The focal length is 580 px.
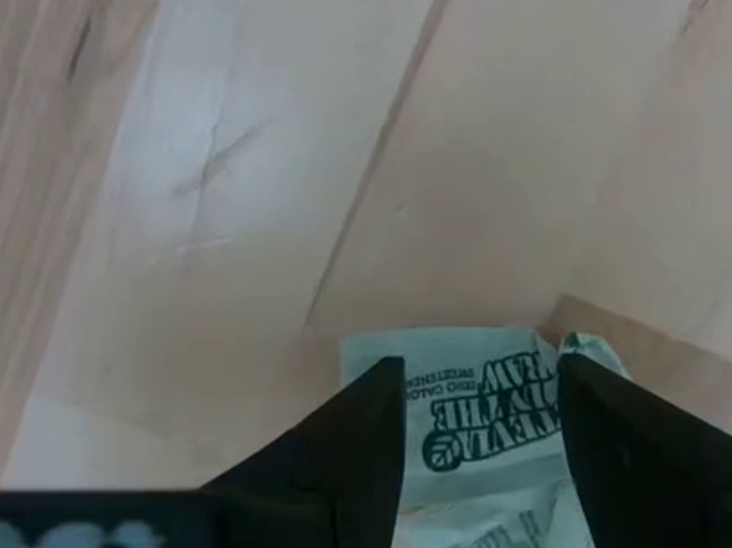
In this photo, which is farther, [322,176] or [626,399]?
[322,176]

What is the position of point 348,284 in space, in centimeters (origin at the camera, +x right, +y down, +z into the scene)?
(-0.3, 0.2, 11.4)

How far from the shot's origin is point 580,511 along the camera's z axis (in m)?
0.115

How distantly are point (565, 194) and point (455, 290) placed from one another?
2.8 cm

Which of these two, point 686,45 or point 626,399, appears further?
point 686,45

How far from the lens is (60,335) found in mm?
118

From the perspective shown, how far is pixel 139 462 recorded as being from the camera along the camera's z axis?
0.398 feet

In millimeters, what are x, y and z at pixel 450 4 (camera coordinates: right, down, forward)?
(16, -49, 105)

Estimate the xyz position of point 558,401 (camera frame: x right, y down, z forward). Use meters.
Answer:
(0.036, 0.024, 0.104)

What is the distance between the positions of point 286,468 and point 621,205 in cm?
8.2

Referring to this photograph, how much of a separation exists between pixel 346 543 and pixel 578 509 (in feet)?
0.242

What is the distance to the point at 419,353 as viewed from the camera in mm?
113

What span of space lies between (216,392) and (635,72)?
10.2 centimetres

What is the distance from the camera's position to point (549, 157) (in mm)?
109

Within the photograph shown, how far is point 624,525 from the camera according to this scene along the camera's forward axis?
7.5 centimetres

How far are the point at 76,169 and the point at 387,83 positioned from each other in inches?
2.31

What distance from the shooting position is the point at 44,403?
0.120 meters

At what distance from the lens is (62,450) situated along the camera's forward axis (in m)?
0.121

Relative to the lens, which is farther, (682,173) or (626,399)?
(682,173)

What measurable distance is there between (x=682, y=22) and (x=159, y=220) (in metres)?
0.105

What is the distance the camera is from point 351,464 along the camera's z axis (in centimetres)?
6.6
